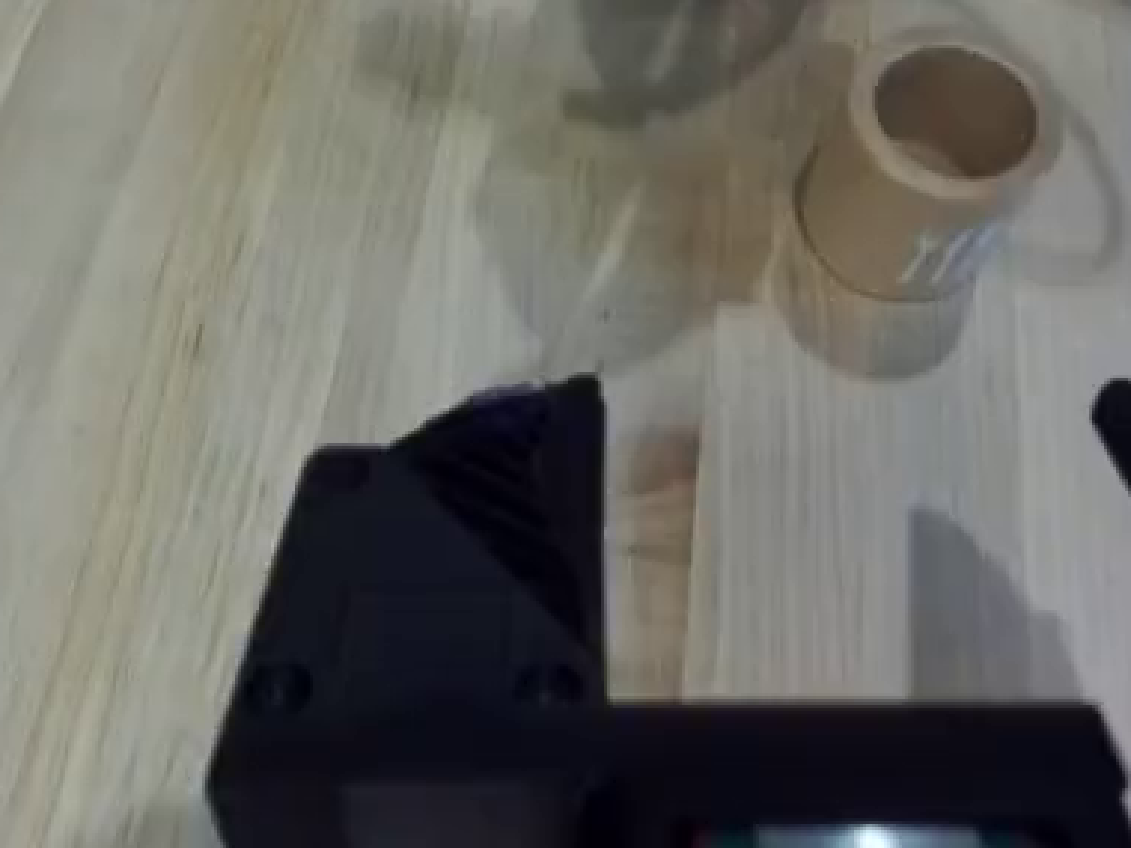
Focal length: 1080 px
will need to grip the wooden cup @ (876, 191), how wide is it
(in inches)
I'd estimate 2.0 in.
Depth to the wooden cup @ (876, 191), please. (in inches)
Looks like 11.5 in.
What's the span of the wooden cup @ (876, 191) along its longest direction? (in inches)
2.9 in, roughly.
